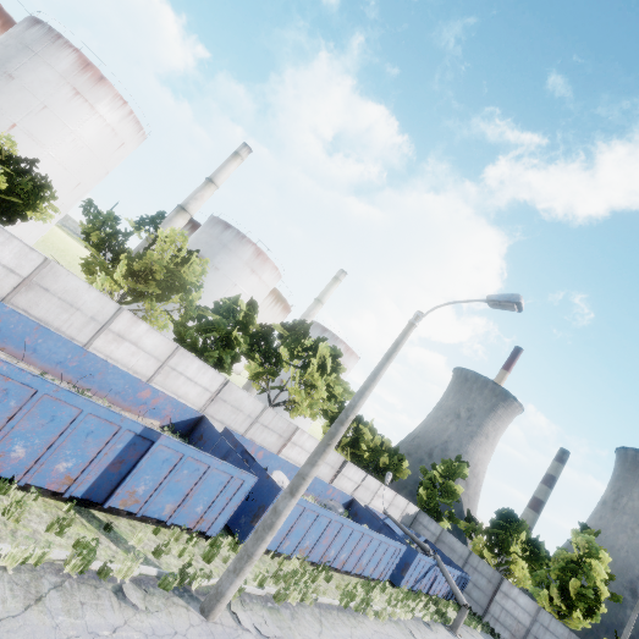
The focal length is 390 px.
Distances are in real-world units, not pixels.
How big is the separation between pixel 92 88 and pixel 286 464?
1497 inches

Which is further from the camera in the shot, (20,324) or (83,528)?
(20,324)

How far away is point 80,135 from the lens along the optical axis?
3745 cm

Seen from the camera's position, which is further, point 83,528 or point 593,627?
point 593,627

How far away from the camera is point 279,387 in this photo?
98.3 ft

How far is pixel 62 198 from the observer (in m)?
39.8

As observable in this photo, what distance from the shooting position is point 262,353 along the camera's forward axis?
2641 centimetres

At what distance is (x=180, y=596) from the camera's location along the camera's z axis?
925 cm

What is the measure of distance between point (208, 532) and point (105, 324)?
332 inches

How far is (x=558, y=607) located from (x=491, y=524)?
772 cm

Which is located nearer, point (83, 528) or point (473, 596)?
point (83, 528)

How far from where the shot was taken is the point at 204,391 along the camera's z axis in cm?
1890

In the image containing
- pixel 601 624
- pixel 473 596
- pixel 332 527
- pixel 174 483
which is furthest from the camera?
pixel 601 624

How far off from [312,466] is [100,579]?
15.5 ft

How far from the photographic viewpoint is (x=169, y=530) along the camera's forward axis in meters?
11.5

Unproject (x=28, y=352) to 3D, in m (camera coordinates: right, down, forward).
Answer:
(-8.28, 0.94, 11.82)

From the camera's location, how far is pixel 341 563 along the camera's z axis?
1765 cm

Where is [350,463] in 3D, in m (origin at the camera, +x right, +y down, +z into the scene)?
(2.23, 10.06, 27.42)

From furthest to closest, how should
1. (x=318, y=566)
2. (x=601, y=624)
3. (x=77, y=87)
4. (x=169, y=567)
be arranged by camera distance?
(x=601, y=624) → (x=77, y=87) → (x=318, y=566) → (x=169, y=567)

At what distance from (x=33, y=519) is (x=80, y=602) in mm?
2121

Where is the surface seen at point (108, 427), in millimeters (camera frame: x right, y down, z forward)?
(-4854, 2486, 9465)

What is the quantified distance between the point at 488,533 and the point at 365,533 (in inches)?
935

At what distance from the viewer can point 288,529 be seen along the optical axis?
14.7 m
